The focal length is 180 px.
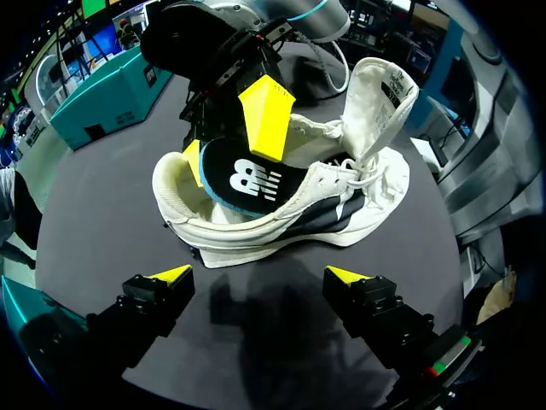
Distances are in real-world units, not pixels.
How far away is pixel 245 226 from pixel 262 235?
1.5 centimetres

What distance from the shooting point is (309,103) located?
12.89 inches

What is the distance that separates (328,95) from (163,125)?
0.370 m

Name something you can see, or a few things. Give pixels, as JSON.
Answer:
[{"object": "tongue", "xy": [380, 98]}]

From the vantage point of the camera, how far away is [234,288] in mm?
177

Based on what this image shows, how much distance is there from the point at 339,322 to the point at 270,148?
19.6 centimetres

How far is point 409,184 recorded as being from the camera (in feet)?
0.820

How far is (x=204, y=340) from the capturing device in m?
0.147

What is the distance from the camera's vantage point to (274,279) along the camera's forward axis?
0.603ft

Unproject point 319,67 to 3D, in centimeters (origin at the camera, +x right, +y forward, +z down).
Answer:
(17.0, 44.4, -44.6)

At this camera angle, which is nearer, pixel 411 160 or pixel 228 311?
pixel 228 311

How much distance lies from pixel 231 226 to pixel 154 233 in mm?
141

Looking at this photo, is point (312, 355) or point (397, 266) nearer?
point (312, 355)

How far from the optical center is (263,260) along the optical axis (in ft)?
0.631

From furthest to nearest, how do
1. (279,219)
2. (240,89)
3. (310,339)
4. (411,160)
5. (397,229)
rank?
(411,160), (397,229), (310,339), (279,219), (240,89)

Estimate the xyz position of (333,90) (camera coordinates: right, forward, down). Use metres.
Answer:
(0.165, 0.366, -0.284)

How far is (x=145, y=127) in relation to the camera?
287 mm

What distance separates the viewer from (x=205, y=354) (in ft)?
0.456
